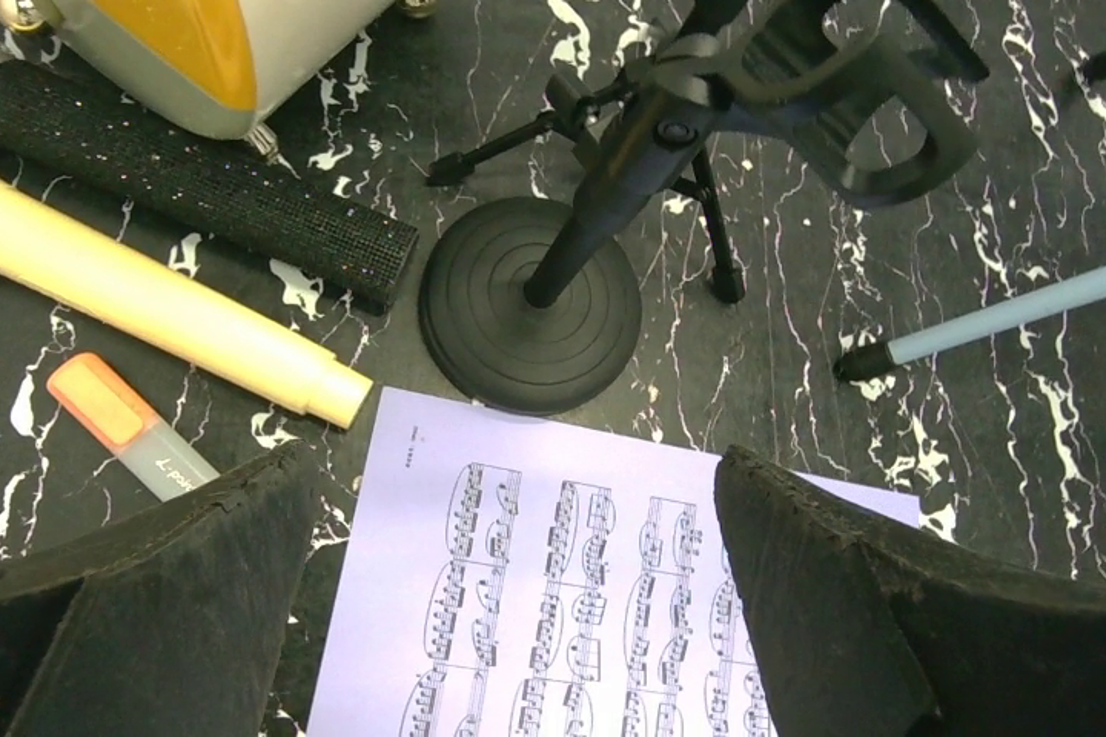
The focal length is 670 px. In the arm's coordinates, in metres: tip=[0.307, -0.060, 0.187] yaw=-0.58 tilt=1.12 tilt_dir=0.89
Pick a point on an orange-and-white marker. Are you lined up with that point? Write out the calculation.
Orange-and-white marker: pixel (100, 399)
Going straight down, the gripper lands at: (441, 494)
Gap right in the image ≈ -0.145 m
Gap up in the image ≈ 0.035 m
Image right, in the arm's axes = (cos(yaw), sin(yaw)) = (cos(-0.58), sin(-0.58)) = (0.836, -0.548)
Image up, in the arm's axes = (-sin(yaw), cos(yaw)) = (0.548, 0.836)
Move = gap right × image right + gap up × image up = -0.145 × (0.836, -0.548) + 0.035 × (0.548, 0.836) = (-0.102, 0.109) m
Goal = tip + move = (0.307, -0.060) + (-0.102, 0.109) = (0.205, 0.049) m
Distance to move = √((-0.102)² + 0.109²) = 0.149 m
Lined up (within 0.02 m)? 0.149 ≥ 0.02, so no
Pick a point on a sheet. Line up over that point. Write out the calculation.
Sheet: pixel (535, 621)
Going straight down, the gripper lands at: (441, 494)
Gap right in the image ≈ 0.046 m
Gap up in the image ≈ -0.057 m
Image right, in the arm's axes = (cos(yaw), sin(yaw)) = (cos(-0.58), sin(-0.58)) = (0.836, -0.548)
Image up, in the arm's axes = (-sin(yaw), cos(yaw)) = (0.548, 0.836)
Move = gap right × image right + gap up × image up = 0.046 × (0.836, -0.548) + (-0.057) × (0.548, 0.836) = (0.007, -0.073) m
Goal = tip + move = (0.307, -0.060) + (0.007, -0.073) = (0.314, -0.133) m
Distance to move = √(0.007² + (-0.073)²) = 0.073 m
Lined up already (within 0.02 m)? 0.073 ≥ 0.02, so no
